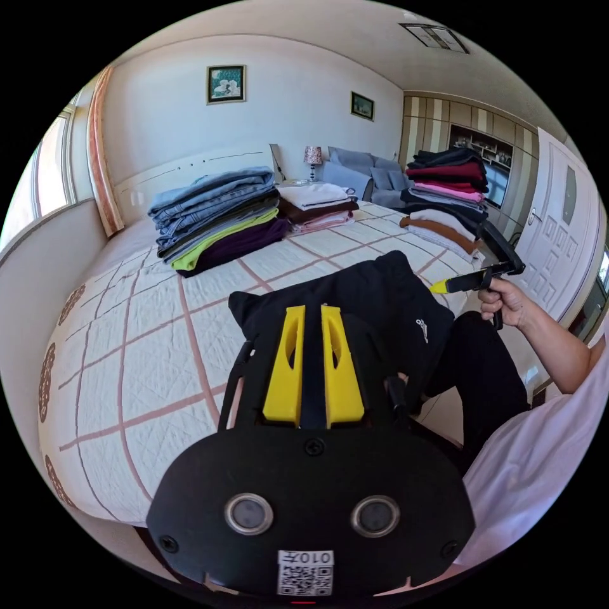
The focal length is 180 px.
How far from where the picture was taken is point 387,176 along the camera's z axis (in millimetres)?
2804

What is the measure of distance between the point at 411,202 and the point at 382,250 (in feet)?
1.484

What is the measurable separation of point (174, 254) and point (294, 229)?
1.882ft

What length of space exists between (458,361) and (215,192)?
3.584 ft

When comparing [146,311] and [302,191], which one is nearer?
[146,311]

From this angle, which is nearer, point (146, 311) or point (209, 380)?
point (209, 380)

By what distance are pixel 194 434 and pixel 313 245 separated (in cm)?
75.3

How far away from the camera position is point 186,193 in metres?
0.432

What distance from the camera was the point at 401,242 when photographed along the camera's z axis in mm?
804

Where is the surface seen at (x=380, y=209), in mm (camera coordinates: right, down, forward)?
(616, -817, 1232)

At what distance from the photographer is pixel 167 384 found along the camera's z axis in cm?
30.4

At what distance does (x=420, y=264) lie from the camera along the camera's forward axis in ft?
2.143

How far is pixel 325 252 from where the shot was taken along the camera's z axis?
691 millimetres

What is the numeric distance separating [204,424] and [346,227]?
3.341ft

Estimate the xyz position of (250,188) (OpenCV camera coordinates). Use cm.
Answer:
(-20.3, -45.4, 55.8)

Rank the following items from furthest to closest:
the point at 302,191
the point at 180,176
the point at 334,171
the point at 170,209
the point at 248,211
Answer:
the point at 334,171, the point at 180,176, the point at 302,191, the point at 248,211, the point at 170,209

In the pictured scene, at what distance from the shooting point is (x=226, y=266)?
25.12 inches

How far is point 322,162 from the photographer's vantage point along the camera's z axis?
2.435 m

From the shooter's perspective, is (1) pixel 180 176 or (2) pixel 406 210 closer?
(2) pixel 406 210

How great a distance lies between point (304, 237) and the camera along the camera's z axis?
0.805 meters

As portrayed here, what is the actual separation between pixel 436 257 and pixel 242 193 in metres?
0.903

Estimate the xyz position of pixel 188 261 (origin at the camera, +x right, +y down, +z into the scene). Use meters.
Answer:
(-0.426, -0.176, 0.555)

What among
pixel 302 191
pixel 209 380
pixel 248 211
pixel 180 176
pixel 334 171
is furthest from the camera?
pixel 334 171
